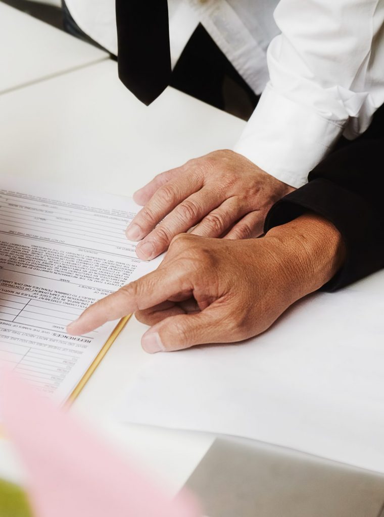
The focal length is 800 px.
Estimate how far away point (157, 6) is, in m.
0.804
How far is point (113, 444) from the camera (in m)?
0.535
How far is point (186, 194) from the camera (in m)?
0.743
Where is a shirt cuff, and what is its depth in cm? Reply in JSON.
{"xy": [287, 138], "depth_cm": 77.7}
